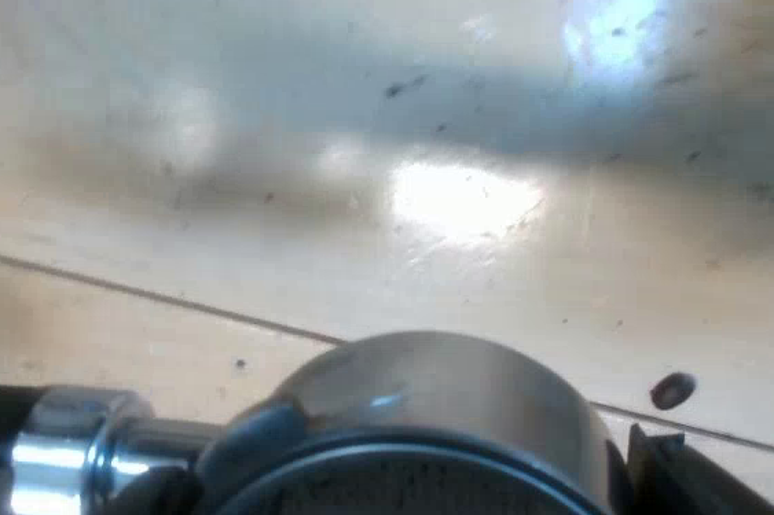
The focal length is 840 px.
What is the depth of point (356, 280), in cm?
25.8
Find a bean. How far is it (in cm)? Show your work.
Position in the image: (671, 390)
Edges: (652, 400), (694, 379)
Size in pixels = √((694 - 652)² + (400 - 379)²) = 47 px
True size ≈ 1.3 cm
Distance from the camera = focal length · true size / size in pixels = 840 · 1.3 / 47 = 23.2 cm
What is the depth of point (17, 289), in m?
0.306
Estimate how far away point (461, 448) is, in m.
0.092
